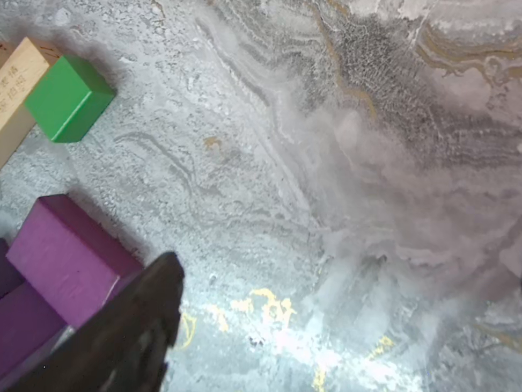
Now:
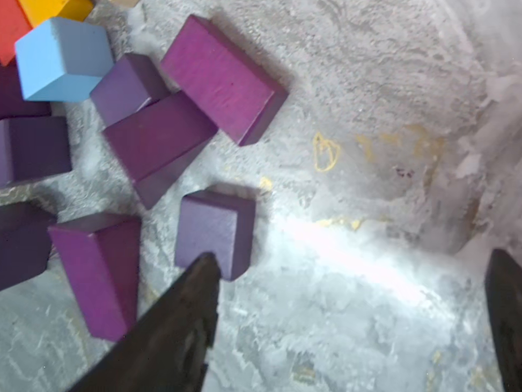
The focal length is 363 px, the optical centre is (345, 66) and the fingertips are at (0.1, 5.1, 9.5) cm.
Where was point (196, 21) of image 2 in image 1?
[43, 204]
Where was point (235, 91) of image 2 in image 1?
[81, 279]
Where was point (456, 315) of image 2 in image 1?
out of view
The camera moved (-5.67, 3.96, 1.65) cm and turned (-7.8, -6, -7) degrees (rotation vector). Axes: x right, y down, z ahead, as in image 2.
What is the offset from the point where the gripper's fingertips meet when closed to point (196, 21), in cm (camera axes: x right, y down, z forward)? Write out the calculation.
Match in image 1: (43, 204)
Lens distortion: small
Corrected for the turn = (43, 204) rotated by (7.8, 6, 7) degrees = (101, 111)
Parallax in x = 101 - 196 = -95 px
Pixels from centre = 101 - 345 = -244 px
Depth = (focal length * move right - pixels from centre * move ahead) / parallax = (363 * (-5.67) - (-244) * 1.65) / (-95) = (-2058.21 - (-402.6)) / (-95) = -1655.61 / (-95) = 17.4 cm
Right of the camera ~ -7.2 cm
Down from the camera ~ -2.0 cm
From the fingertips = (right, down, depth) - fingertips = (-7.2, -2.0, 17.4) - (0.1, 5.1, 9.5) = (-7.3, -7.1, 7.9) cm
Between the fingers? no
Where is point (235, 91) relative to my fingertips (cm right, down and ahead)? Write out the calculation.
Match in image 1: (81, 279)
Lens distortion: small
Corrected for the turn = (81, 279) rotated by (7.8, 6, 7) degrees = (130, 179)
Parallax in x = 130 - 235 = -105 px
Pixels from centre = 130 - 345 = -215 px
Depth = (focal length * move right - pixels from centre * move ahead) / parallax = (363 * (-5.67) - (-215) * 1.65) / (-105) = (-2058.21 - (-354.75)) / (-105) = -1703.46 / (-105) = 16.2 cm
Right of the camera = (x - centre x) * depth / focal length = (235 - 345) * 16.2 / 363 = -4.9 cm
Down from the camera = (y - centre y) * depth / focal length = (91 - 66) * 16.2 / 363 = 1.1 cm
From the fingertips = (right, down, depth) - fingertips = (-4.9, 1.1, 16.2) - (0.1, 5.1, 9.5) = (-5.0, -4.0, 6.7) cm
Between the fingers? no
